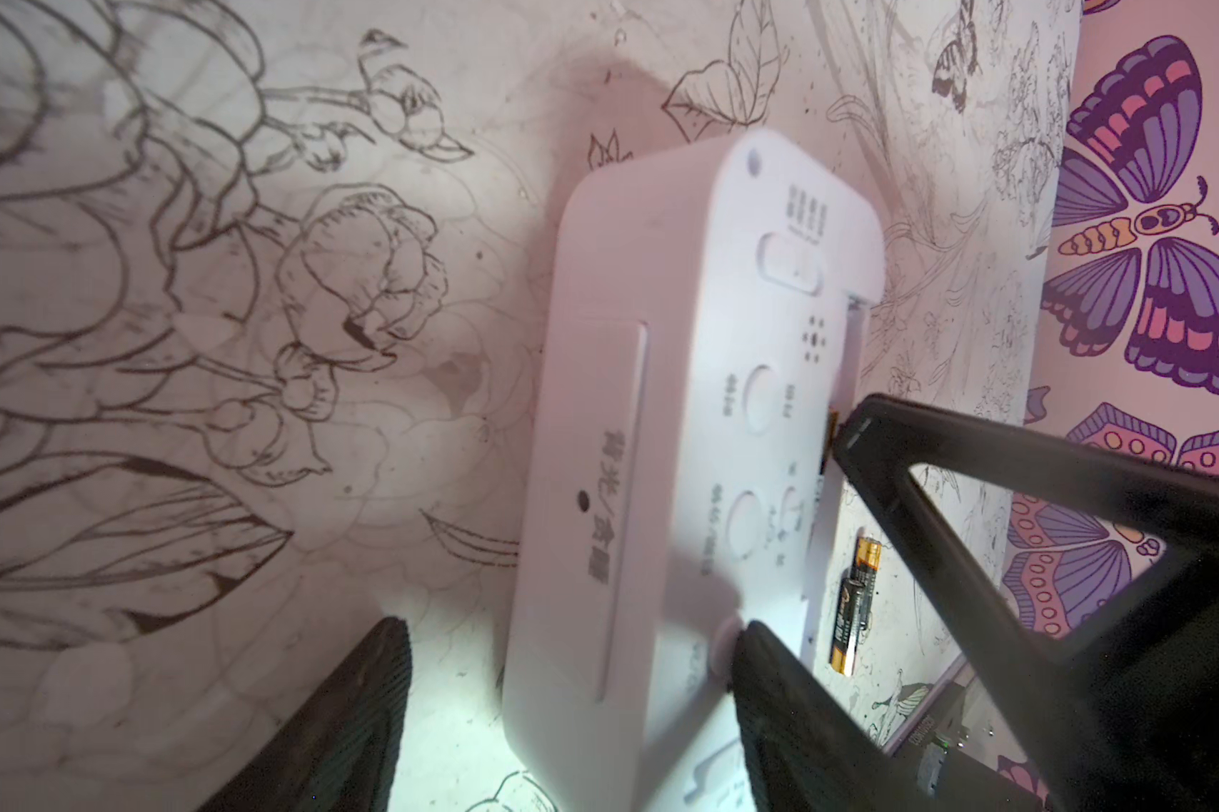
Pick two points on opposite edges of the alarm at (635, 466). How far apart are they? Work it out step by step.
True size ~ 6.5 cm
Edges: (532, 454), (820, 490)
Size in the image = sqrt((820 - 532)**2 + (490 - 454)**2) = 290 px
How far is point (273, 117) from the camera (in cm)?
7.9
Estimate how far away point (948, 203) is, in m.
0.291
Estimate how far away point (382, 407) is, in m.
0.094
